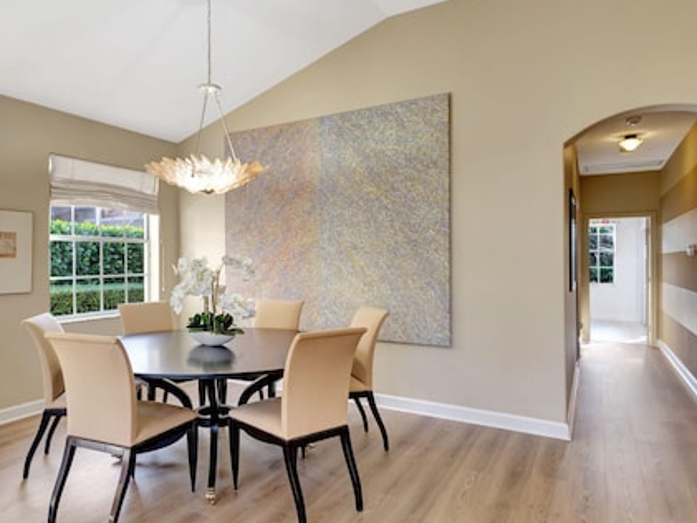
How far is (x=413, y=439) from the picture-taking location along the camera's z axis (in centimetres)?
373

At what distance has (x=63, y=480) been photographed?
2.28 m

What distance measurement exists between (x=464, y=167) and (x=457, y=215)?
391mm

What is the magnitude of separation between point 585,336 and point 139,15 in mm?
8273

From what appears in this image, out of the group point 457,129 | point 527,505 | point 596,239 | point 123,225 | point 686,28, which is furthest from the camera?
point 596,239

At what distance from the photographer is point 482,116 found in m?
4.06

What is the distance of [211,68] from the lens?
4344mm

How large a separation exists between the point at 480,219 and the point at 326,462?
2.18m

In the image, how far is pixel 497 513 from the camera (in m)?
2.72

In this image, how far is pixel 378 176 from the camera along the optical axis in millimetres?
4411

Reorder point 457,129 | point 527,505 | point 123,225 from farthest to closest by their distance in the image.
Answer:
point 123,225 > point 457,129 > point 527,505

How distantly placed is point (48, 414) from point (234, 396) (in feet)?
6.75

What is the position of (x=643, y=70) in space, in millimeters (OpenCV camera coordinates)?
(1951, -1297, 3585)

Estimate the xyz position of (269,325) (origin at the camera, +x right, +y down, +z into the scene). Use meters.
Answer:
(-0.68, 0.52, 4.08)

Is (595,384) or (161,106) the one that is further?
(595,384)

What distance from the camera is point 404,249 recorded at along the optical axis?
433 cm

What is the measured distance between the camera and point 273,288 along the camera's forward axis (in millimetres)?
4934

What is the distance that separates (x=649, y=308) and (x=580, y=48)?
6099mm

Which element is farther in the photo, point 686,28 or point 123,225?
point 123,225

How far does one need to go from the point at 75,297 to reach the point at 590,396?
505cm

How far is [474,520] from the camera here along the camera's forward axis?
2.65 meters

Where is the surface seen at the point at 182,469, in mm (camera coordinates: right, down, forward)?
(-1046, 1297, 3036)
